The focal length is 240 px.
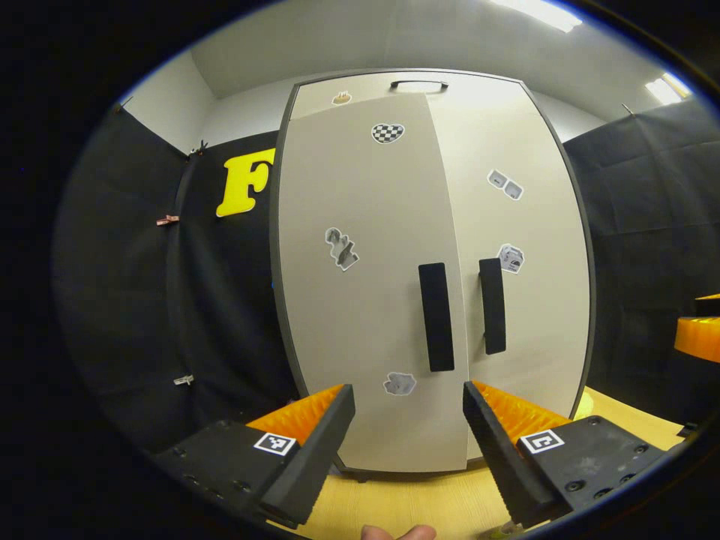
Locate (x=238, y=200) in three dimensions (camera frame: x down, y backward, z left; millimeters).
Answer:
(-320, -872, 521)

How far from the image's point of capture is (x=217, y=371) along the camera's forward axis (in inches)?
31.24

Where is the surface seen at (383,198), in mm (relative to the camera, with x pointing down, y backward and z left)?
(-105, -295, -28)

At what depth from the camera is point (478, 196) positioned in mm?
286

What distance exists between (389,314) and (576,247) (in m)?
0.319

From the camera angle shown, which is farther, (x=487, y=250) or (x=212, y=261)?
(x=212, y=261)

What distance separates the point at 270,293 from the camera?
0.861 meters

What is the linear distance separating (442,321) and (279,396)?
893 millimetres

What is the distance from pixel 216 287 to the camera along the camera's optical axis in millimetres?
833

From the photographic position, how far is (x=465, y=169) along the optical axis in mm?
290

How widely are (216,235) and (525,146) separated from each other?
103.5 cm

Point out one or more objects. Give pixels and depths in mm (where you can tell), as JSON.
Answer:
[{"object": "table", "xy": [408, 502]}, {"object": "tall pale cabinet", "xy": [378, 224], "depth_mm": 296}]

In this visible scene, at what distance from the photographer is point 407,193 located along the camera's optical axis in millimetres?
287

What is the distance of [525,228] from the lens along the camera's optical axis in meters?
0.276

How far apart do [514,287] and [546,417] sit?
0.246m

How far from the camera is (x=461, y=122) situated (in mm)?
295

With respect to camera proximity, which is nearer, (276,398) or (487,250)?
(487,250)
